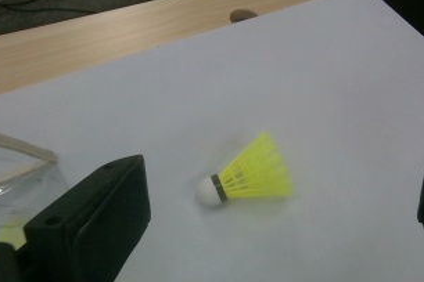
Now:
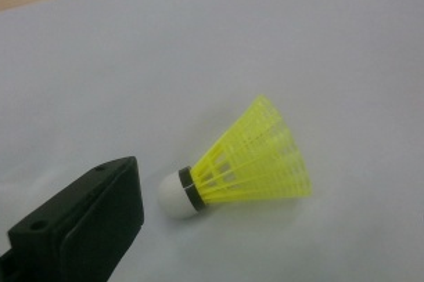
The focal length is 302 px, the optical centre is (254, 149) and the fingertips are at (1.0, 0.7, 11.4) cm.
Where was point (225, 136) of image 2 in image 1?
[241, 155]
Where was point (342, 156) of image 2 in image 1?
[318, 171]
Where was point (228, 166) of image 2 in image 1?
[242, 174]
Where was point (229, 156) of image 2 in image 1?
[243, 168]
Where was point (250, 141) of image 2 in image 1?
[256, 159]
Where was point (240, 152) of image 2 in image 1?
[250, 166]
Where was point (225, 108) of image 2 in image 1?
[240, 136]
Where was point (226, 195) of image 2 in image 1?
[239, 192]
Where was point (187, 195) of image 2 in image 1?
[217, 191]
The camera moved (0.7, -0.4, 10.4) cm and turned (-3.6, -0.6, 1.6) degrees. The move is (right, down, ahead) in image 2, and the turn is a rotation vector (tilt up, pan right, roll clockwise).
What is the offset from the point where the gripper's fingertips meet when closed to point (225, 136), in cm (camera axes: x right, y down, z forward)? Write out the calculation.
Match in image 1: (241, 155)
Lens distortion: small, but the shift is too small to rely on once the turn is undone
Depth by eye ≈ 16.7 cm
Right of the camera = (x − centre x) × depth / focal length = (225 − 254) × 16.7 / 302 = -1.6 cm
Down from the camera = (y − centre y) × depth / focal length = (136 − 149) × 16.7 / 302 = -0.7 cm
From the fingertips = (right, down, depth) − fingertips = (-1.6, -0.7, 16.7) − (1.0, 0.7, 11.4) = (-2.6, -1.4, 5.3) cm
Between the fingers? no
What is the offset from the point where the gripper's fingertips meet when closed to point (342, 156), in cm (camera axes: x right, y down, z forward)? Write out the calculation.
Match in image 1: (318, 171)
Lens distortion: small
Corrected for the turn = (318, 171) rotated by (3.6, 0.6, -1.6) degrees = (321, 150)
Parallax in x = 321 − 342 = -21 px
Pixels from centre = 321 − 254 = 67 px
Depth = (focal length × move right − pixels from centre × move ahead) / parallax = (302 × 0.7 − 67 × 10.4) / (-21) = (211.4 − 696.8) / (-21) = -485.4 / (-21) = 23.1 cm
Right of the camera = (x − centre x) × depth / focal length = (342 − 254) × 23.1 / 302 = 6.7 cm
Down from the camera = (y − centre y) × depth / focal length = (156 − 149) × 23.1 / 302 = 0.5 cm
From the fingertips = (right, down, depth) − fingertips = (6.7, 0.5, 23.1) − (1.0, 0.7, 11.4) = (5.7, -0.2, 11.7) cm
Between the fingers? no
